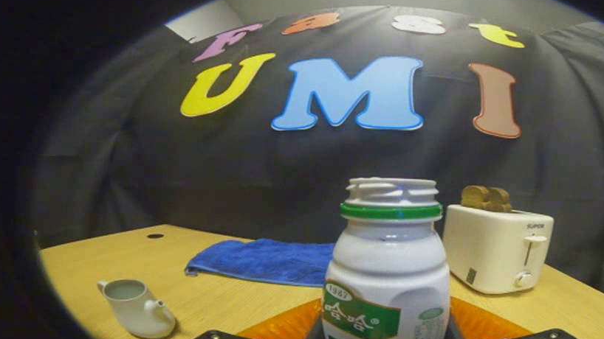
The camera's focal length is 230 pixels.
For the log: distance between point (227, 224) and point (247, 172) (centimetres)? Reply in plain English.
The distance from point (227, 224) to point (247, 172) is 17.6 cm.
What's the straight distance from point (433, 75) over to point (227, 316) (centimetres)? Reply in plain English.
The Euclidean distance from point (433, 75) to point (227, 316) measures 68.0 cm.
Of the two, point (227, 316) and point (343, 127), which one is farther back? Reply in plain English.
From the camera's viewpoint, the farther of point (227, 316) and point (343, 127) is point (343, 127).
Tell me: point (334, 205) or point (247, 172), which is nearer the camera? Reply in plain English.
Checking point (334, 205) against point (247, 172), the one with less depth is point (334, 205).
depth of point (433, 75)
Use centimetres. Reply in plain English.
The depth of point (433, 75) is 45.2 cm.
Estimate how far from the lens point (301, 176) is. Use centimetres. Reply in plain English.
The picture puts point (301, 176) at a depth of 52.5 cm.
